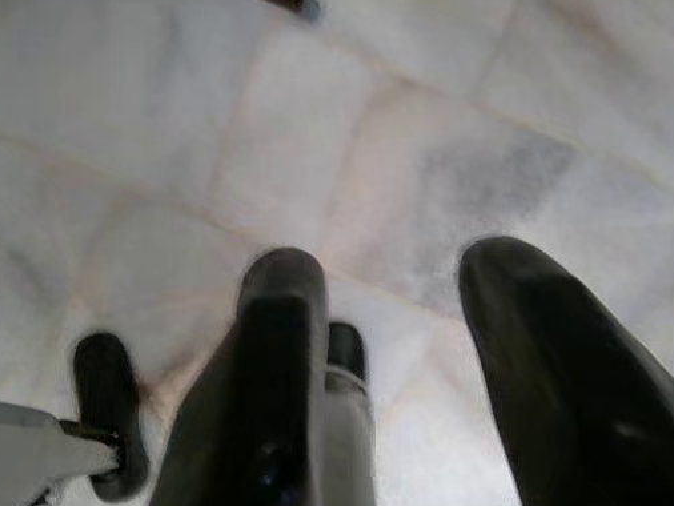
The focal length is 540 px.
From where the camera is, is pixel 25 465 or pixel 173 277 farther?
pixel 173 277

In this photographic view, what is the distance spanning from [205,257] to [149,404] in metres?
0.189

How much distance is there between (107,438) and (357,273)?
328mm

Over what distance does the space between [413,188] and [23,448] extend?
0.473 m

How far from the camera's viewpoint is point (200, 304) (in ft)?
2.130

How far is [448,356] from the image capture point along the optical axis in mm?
639

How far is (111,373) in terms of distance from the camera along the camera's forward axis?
0.611 metres

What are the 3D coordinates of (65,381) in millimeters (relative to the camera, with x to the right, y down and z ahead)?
(-329, 156, 644)

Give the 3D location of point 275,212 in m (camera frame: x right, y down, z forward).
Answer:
(-0.076, -0.049, 0.655)

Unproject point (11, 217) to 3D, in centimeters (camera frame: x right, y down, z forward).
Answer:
(-40.4, -4.3, 65.8)

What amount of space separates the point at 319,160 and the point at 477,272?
578 mm

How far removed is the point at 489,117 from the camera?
65.8 centimetres

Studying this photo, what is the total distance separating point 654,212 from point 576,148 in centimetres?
12.1

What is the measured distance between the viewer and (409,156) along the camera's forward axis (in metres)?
0.656

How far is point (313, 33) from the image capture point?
2.233 ft

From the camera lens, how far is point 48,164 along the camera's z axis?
66.8 centimetres

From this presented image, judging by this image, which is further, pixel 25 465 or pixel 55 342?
pixel 55 342

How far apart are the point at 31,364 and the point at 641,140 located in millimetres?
790

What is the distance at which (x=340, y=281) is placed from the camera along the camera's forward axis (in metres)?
0.648

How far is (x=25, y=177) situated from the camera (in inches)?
26.21
